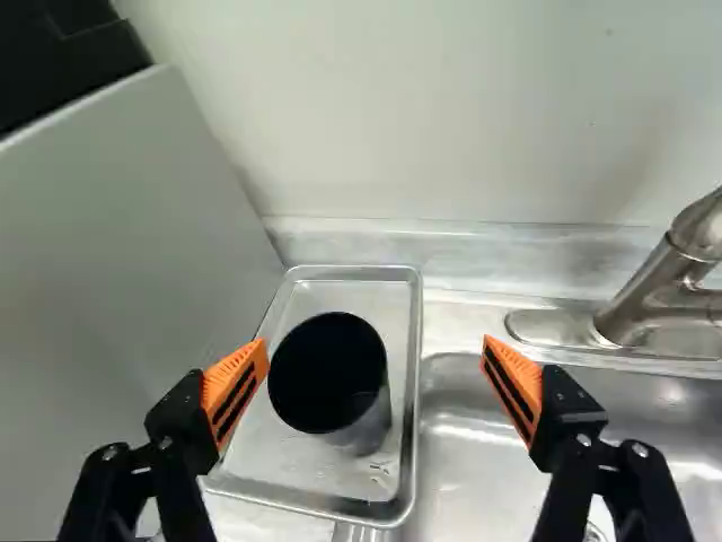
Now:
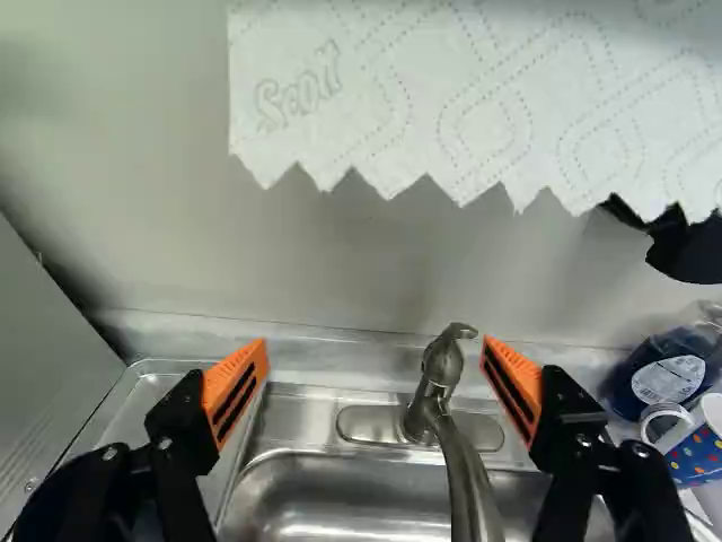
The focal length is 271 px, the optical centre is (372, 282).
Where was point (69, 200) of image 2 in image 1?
[241, 81]
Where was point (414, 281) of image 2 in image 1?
[639, 142]
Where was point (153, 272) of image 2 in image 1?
[315, 166]
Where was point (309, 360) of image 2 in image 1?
[468, 262]
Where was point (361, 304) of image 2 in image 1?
[548, 185]
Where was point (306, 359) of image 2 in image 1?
[464, 261]
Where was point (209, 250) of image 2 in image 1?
[379, 126]
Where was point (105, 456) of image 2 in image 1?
on the gripper
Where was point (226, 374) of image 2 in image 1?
on the gripper
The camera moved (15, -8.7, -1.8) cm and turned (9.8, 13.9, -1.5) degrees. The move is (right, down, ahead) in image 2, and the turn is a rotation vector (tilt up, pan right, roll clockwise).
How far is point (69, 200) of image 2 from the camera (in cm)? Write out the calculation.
Same point in image 1: (241, 81)
Lens distortion: too large to triangulate
Depth by eye ≈ 32.3 cm
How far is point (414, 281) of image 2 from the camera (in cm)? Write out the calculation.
Same point in image 1: (639, 142)
Lens distortion: too large to triangulate
Depth by eye ≈ 37.9 cm
